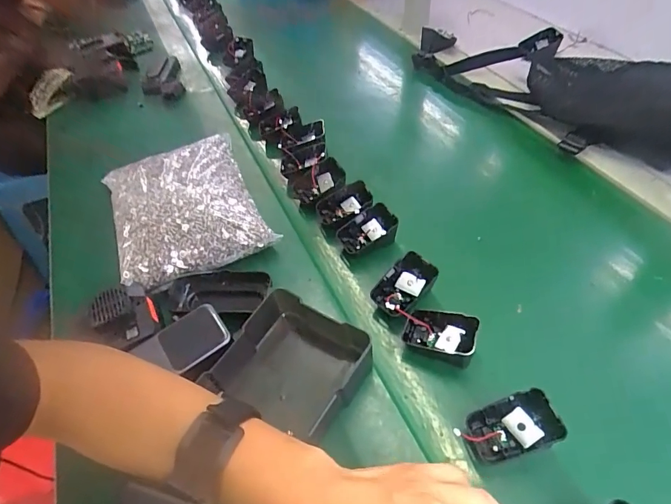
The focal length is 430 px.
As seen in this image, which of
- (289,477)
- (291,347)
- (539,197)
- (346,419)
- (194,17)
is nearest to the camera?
(289,477)

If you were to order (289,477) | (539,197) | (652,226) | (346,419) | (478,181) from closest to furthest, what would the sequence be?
(289,477) < (346,419) < (652,226) < (539,197) < (478,181)

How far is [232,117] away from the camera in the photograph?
733mm

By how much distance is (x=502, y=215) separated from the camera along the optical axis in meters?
0.708

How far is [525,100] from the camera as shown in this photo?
2.195ft

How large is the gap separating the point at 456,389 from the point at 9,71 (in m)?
1.041

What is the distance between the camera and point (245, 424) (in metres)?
0.301

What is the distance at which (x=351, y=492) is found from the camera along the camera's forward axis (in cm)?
27.0

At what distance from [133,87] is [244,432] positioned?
0.726 meters

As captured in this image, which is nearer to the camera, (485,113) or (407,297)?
(407,297)

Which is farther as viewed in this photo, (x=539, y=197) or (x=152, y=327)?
(x=539, y=197)

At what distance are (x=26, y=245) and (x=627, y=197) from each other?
141.0 centimetres

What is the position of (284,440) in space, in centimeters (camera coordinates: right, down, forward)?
(-3.6, 13.6, 30.6)

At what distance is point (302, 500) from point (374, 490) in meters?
0.046

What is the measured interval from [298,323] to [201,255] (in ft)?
0.448

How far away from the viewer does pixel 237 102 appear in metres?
0.736

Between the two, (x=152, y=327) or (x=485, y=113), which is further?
(x=485, y=113)

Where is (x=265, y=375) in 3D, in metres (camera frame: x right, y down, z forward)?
(-0.068, 0.120, 0.412)

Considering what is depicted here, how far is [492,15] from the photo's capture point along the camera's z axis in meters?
0.824

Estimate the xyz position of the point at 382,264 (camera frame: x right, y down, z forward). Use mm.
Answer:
(55, 15, 502)

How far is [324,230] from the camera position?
52.7cm

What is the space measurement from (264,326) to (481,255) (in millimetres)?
453

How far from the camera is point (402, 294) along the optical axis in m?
0.449
